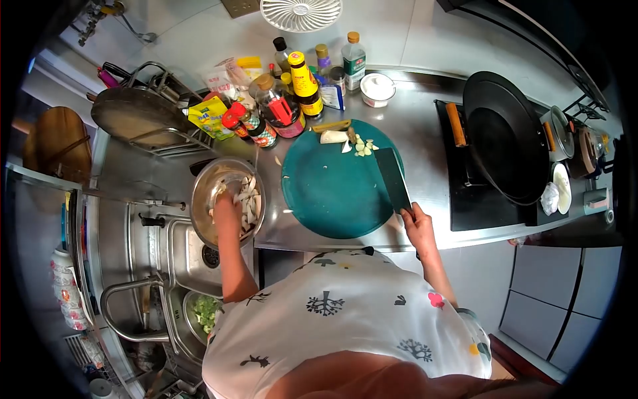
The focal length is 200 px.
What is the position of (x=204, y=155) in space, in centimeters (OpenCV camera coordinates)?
(-44.5, -12.3, 71.4)

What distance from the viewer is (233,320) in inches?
8.78

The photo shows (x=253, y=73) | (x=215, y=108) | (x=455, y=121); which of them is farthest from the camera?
(x=253, y=73)

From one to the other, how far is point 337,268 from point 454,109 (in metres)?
0.413

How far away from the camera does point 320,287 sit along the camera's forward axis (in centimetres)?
28.1

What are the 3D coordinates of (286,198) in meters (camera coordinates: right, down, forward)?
(-0.092, 0.034, 0.603)

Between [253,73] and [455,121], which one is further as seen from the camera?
[253,73]

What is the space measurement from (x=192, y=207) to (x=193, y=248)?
31.4 cm

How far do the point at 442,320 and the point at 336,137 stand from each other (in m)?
0.511

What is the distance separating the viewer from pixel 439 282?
0.361 meters

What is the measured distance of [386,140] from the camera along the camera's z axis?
58.5 cm

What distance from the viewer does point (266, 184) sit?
0.639 metres

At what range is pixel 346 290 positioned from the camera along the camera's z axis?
0.270 meters

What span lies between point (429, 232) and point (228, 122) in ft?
1.978

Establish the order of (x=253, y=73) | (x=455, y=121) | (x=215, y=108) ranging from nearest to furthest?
1. (x=455, y=121)
2. (x=215, y=108)
3. (x=253, y=73)

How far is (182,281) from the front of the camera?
2.352 feet

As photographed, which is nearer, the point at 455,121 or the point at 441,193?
the point at 455,121

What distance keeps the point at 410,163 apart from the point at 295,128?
356 mm

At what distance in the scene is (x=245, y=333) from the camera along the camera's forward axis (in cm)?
20.0

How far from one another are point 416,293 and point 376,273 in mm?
81

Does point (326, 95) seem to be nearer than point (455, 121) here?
No

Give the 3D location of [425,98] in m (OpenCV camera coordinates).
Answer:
(0.379, -0.312, 0.598)

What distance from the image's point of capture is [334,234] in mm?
575
